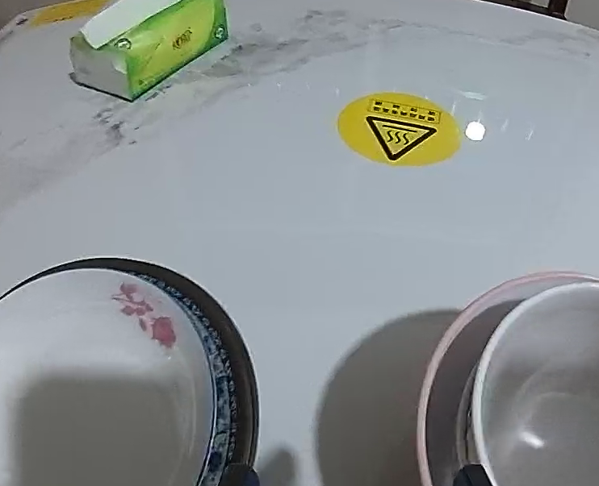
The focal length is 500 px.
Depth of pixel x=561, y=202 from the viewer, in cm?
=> 34
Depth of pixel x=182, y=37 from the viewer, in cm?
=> 44
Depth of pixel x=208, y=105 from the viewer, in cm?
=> 42
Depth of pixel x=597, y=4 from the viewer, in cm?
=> 100
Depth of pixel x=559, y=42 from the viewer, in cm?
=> 51
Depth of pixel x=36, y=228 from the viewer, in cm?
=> 34
